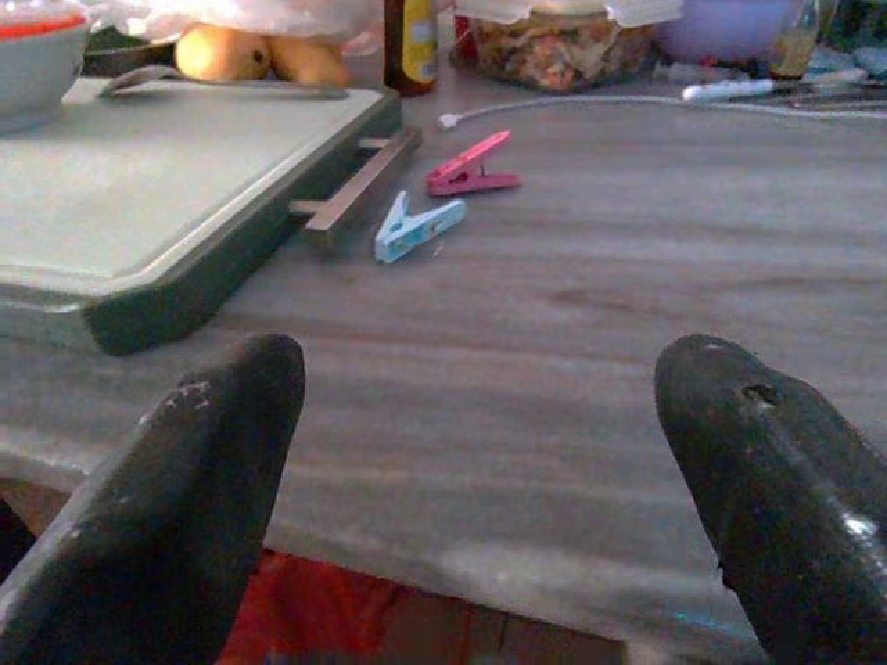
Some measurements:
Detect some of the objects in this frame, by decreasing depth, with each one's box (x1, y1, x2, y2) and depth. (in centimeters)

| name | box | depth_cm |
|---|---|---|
| purple bowl | [656, 0, 797, 62] | 45.2 |
| small glass bottle | [769, 0, 822, 80] | 43.7 |
| green tray | [83, 28, 175, 78] | 42.7 |
| clear food container | [456, 0, 682, 93] | 42.0 |
| brown glass bottle | [384, 0, 437, 96] | 41.8 |
| yellow mango | [267, 36, 349, 87] | 41.2 |
| yellow mango | [175, 24, 270, 82] | 40.7 |
| metal spoon | [98, 65, 349, 100] | 38.6 |
| white cable | [437, 94, 887, 132] | 37.6 |
| white bowl | [0, 24, 89, 133] | 31.3 |
| pink clothespin | [427, 130, 521, 197] | 28.7 |
| light blue clothespin | [374, 191, 467, 263] | 23.5 |

